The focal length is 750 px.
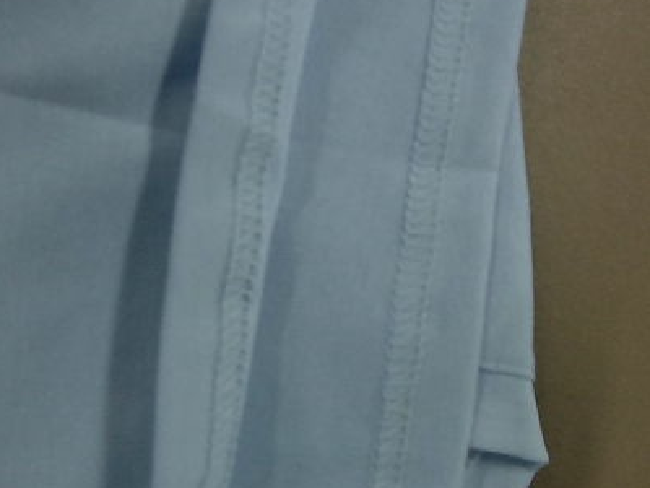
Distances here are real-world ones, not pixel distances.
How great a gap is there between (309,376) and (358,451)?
18 mm

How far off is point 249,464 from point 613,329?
87 mm

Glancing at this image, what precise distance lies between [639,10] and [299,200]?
0.316 ft

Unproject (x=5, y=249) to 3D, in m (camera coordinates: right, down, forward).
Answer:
(-0.059, 0.001, 0.143)

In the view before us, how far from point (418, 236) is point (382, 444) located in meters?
0.044

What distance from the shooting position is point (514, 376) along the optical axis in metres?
0.158

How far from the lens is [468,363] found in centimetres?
15.6

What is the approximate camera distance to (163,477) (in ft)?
0.472

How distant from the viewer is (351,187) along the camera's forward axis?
0.520ft

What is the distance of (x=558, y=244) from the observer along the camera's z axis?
0.553 ft

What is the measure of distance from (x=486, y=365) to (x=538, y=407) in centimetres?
1.7

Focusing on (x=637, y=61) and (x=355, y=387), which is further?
(x=637, y=61)

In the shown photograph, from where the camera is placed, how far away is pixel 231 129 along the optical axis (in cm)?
15.5

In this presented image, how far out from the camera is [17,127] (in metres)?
0.146

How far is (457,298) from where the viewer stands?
158 millimetres

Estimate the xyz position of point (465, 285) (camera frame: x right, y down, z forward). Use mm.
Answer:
(30, 9, 159)

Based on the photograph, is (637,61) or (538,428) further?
(637,61)

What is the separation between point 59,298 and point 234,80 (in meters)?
0.055

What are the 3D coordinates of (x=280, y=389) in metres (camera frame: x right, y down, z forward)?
(-0.009, 0.029, 0.151)

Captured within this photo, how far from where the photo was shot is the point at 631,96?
17.7cm

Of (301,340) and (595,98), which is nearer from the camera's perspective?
(301,340)
